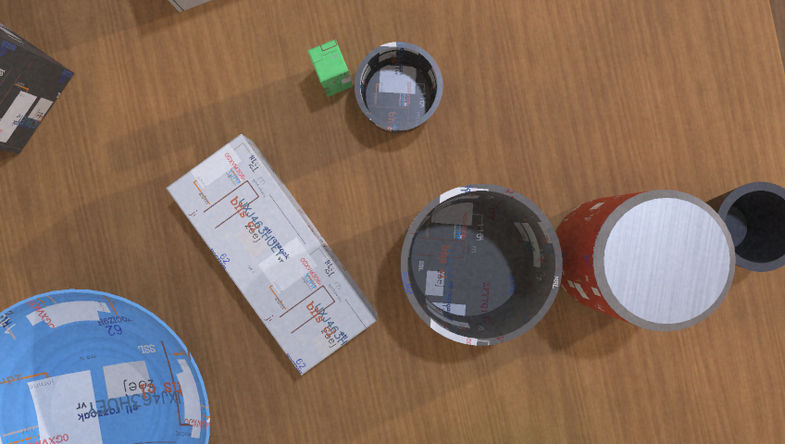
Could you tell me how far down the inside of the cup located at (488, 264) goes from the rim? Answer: 84 mm
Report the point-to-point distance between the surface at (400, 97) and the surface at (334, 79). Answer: 55 mm
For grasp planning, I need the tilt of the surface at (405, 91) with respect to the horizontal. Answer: 0°
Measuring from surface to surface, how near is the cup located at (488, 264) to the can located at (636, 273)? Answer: 9 mm
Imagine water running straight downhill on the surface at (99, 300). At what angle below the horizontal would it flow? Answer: 61°
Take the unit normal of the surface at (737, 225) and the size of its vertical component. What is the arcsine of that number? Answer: 90°
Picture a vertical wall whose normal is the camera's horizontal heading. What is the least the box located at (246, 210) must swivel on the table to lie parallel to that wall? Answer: 54°
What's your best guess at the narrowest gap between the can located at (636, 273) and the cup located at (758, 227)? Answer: 13 mm
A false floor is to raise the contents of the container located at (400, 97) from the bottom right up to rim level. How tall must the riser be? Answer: 38 mm
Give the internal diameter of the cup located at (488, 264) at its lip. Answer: 74 mm
